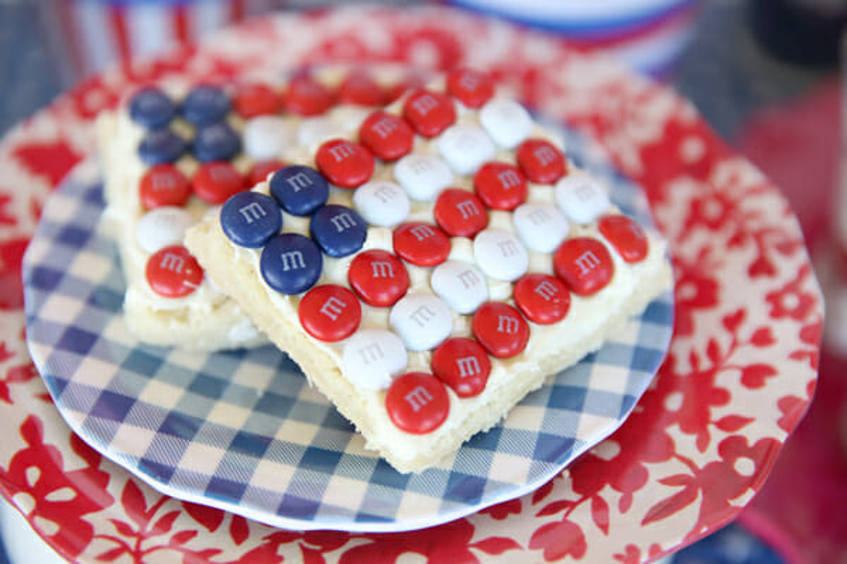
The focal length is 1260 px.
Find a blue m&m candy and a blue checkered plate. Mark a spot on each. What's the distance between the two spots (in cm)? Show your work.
Blue m&m candy: at (291, 262), depth ≈ 26.5 cm
Blue checkered plate: at (273, 402), depth ≈ 27.9 cm
Offset in the image plane ≈ 3.1 cm
Depth offset = 27.9 - 26.5 = 1.4 cm
Total distance = sqrt(offset in the image plane^2 + depth offset^2) = sqrt(3.1^2 + 1.4^2) = 3.4 cm
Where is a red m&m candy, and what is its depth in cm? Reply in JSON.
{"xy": [379, 278], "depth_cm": 26.8}
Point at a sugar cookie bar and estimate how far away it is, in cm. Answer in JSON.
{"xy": [432, 264], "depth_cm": 27.6}
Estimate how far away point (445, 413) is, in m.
0.26
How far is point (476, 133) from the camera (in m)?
0.30
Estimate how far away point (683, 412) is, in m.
0.28
